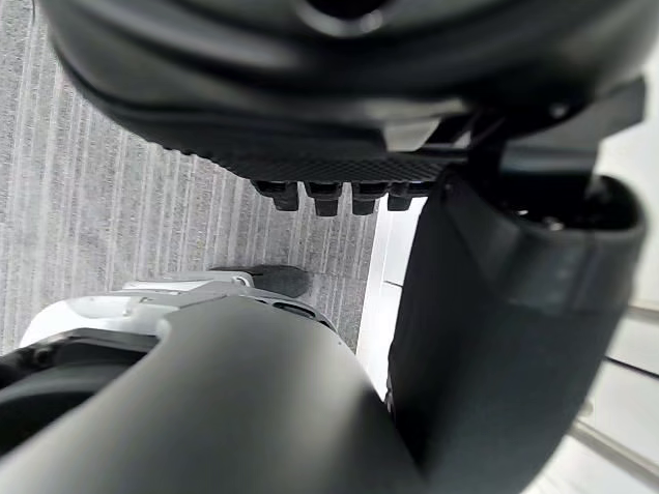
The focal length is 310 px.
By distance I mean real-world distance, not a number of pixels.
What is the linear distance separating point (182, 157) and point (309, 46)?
0.585 metres

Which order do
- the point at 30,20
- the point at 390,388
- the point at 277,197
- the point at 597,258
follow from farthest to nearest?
1. the point at 30,20
2. the point at 277,197
3. the point at 390,388
4. the point at 597,258

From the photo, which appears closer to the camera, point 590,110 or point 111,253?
point 590,110

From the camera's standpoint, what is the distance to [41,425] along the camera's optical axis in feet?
0.262

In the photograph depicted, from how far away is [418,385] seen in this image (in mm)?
59

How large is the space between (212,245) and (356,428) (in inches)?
21.81

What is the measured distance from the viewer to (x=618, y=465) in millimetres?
137

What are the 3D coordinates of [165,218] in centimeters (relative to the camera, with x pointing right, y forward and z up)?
(-28.4, 55.7, 5.0)

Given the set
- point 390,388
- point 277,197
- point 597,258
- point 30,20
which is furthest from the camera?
point 30,20

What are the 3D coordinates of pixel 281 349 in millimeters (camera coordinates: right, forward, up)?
(-12, 79, -26)

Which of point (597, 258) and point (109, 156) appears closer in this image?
point (597, 258)

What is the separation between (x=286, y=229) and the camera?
1.935ft

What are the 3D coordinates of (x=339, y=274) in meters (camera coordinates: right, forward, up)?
(0.022, 0.609, -0.056)

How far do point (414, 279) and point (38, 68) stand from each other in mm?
731

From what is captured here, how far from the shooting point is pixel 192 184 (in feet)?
1.842

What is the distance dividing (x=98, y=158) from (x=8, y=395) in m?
0.578

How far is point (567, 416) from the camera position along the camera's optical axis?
1.84 inches

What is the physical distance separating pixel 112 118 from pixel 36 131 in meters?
0.658

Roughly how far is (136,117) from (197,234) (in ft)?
1.801

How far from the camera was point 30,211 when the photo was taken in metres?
0.529

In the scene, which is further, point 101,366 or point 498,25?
point 101,366

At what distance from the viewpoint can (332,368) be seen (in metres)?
0.078

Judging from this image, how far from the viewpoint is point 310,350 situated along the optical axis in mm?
82
